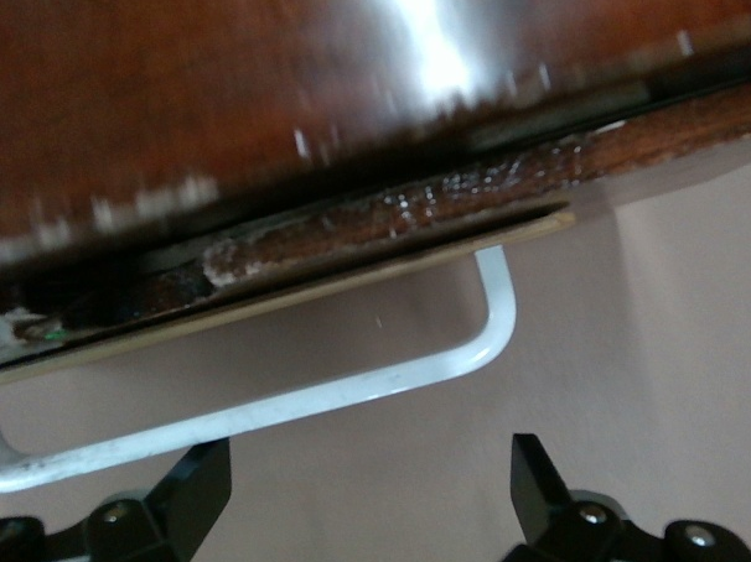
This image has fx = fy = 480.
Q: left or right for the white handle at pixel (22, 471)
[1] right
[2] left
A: [2]
